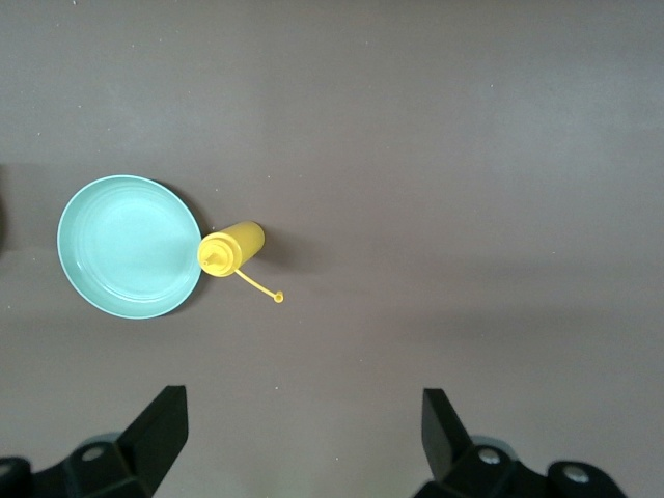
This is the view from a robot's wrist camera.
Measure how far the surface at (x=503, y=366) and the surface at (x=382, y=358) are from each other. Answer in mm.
181 mm.
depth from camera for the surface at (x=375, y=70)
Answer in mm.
519 mm.
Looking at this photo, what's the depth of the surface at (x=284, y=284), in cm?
57.3 cm.
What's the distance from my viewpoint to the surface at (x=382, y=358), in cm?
59.3 cm.
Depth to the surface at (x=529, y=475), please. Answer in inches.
4.1 in.
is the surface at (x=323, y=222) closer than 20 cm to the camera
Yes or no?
No.
